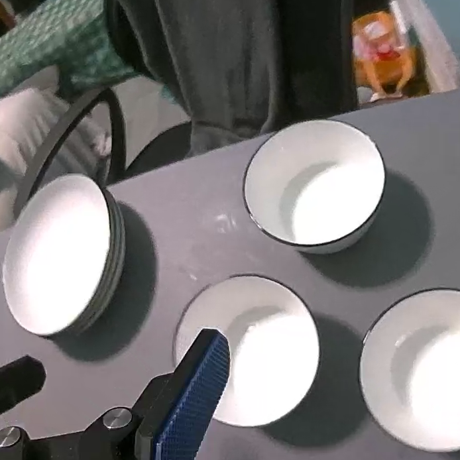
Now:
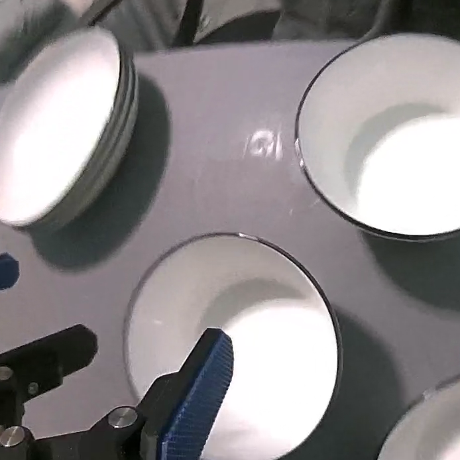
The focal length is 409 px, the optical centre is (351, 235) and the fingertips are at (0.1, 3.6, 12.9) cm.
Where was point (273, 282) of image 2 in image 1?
[261, 306]
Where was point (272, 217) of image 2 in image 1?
[246, 267]
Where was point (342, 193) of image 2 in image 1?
[285, 234]
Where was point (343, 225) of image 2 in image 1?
[295, 255]
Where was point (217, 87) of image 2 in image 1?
[176, 196]
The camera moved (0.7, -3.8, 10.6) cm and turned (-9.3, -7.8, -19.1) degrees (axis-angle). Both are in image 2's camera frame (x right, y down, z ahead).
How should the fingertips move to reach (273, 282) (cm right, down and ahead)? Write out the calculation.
Match in image 1: (261, 306)
Lens distortion: small
Without the rotation = (261, 306) rotated by (9.3, 7.8, 19.1) degrees = (311, 216)
Shift in y = 216 - 282 = -66 px
Pixels from centre = 216 - 235 = -19 px
Depth = (focal length * move down - pixels from centre * move ahead) / shift = (409 * (-3.8) - (-19) * 10.6) / (-66) = (-1554.2 - (-201.4)) / (-66) = -1352.8 / (-66) = 20.5 cm
Right of the camera = (x - centre x) * depth / focal length = (273 - 351) * 20.5 / 409 = -3.9 cm
Down from the camera = (y - centre y) * depth / focal length = (282 - 235) * 20.5 / 409 = 2.4 cm
From the fingertips = (right, down, depth) - fingertips = (-3.9, 2.4, 20.5) - (0.1, 3.6, 12.9) = (-4.0, -1.2, 7.6) cm
Would closing now pinch that exact spot? no
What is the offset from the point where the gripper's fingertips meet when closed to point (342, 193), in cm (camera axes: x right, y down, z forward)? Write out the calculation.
Match in image 1: (285, 234)
Lens distortion: small
Without the rotation = (285, 234) rotated by (9.3, 7.8, 19.1) degrees = (355, 156)
Shift in y = 156 - 193 = -37 px
Pixels from centre = 156 - 235 = -79 px
Depth = (focal length * move down - pixels from centre * move ahead) / shift = (409 * (-3.8) - (-79) * 10.6) / (-37) = (-1554.2 - (-837.4)) / (-37) = -716.8 / (-37) = 19.4 cm
Right of the camera = (x - centre x) * depth / focal length = (342 - 351) * 19.4 / 409 = -0.4 cm
Down from the camera = (y - centre y) * depth / focal length = (193 - 235) * 19.4 / 409 = -2.0 cm
From the fingertips = (right, down, depth) - fingertips = (-0.4, -2.0, 19.4) - (0.1, 3.6, 12.9) = (-0.5, -5.6, 6.5) cm
Would closing now pinch that exact spot? no
